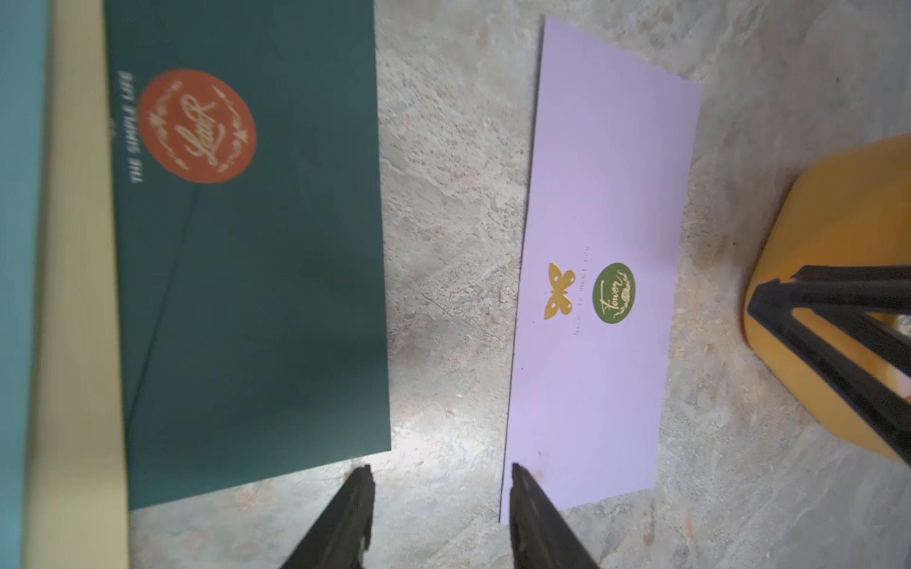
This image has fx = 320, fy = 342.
Q1. Determine the left-right offset of the round green seal at (615, 283) from the fingertips. Tell me briefly.
A1. Close to 8.9 cm right.

Q2. pointing at the round orange-red seal at (197, 129): required horizontal and vertical move
Answer in a sentence.
A2. The offset is 7.4 cm left and 8.7 cm up.

Q3. How far forward is the round orange-red seal at (197, 129), measured from the fingertips along where the gripper points? Tell me briefly.
A3. 4.3 cm ahead.

Q4. Where does the dark green envelope at (251, 257) lie vertically with respect to the gripper's line of approach, according to the wrist camera? Tell me briefly.
A4. Target offset 5.1 cm up.

